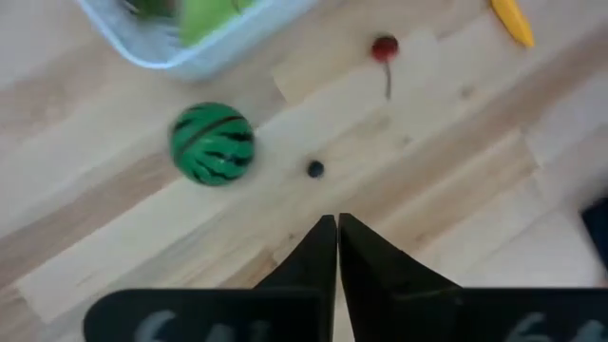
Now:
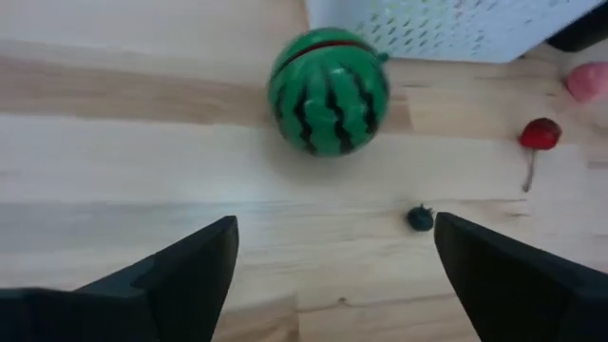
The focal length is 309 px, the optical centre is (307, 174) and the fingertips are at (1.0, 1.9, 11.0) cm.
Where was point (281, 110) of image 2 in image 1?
[197, 174]
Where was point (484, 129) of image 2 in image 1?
[341, 63]
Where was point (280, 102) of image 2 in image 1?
[194, 171]
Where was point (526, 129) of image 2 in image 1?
[374, 48]
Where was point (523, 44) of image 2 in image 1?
out of view
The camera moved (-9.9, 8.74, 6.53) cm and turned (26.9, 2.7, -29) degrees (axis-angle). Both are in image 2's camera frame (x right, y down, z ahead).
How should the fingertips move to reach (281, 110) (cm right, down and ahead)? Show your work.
Match in image 1: (197, 174)
Lens distortion: small
Corrected for the turn = (197, 174) rotated by (-26.9, -2.7, 29) degrees = (149, 259)
Parallax in y = 259 - 110 = 149 px
Pixels from centre = 259 - 174 = 85 px
Depth = (focal length * move down - pixels from centre * move ahead) / parallax = (309 * 8.74 - 85 * 6.53) / 149 = (2700.66 - 555.05) / 149 = 2145.61 / 149 = 14.4 cm
Right of the camera = (x - centre x) * depth / focal length = (281 - 307) * 14.4 / 309 = -1.2 cm
Down from the camera = (y - centre y) * depth / focal length = (110 - 174) * 14.4 / 309 = -3.0 cm
From the fingertips = (right, down, depth) - fingertips = (-1.2, -3.0, 14.4) - (1.0, 1.9, 11.0) = (-2.2, -4.9, 3.4) cm
Between the fingers? no
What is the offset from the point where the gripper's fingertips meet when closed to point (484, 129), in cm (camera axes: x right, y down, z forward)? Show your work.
Match in image 1: (341, 63)
Lens distortion: small
Corrected for the turn = (341, 63) rotated by (-26.9, -2.7, 29) degrees = (337, 232)
Parallax in x = 337 - 484 = -147 px
Pixels from centre = 337 - 307 = 30 px
Depth = (focal length * move right - pixels from centre * move ahead) / parallax = (309 * (-9.9) - 30 * 6.53) / (-147) = (-3059.1 - 195.9) / (-147) = -3255 / (-147) = 22.1 cm
Right of the camera = (x - centre x) * depth / focal length = (484 - 307) * 22.1 / 309 = 12.7 cm
Down from the camera = (y - centre y) * depth / focal length = (129 - 174) * 22.1 / 309 = -3.2 cm
From the fingertips = (right, down, depth) - fingertips = (12.7, -3.2, 22.1) - (1.0, 1.9, 11.0) = (11.7, -5.1, 11.1) cm
Between the fingers? no
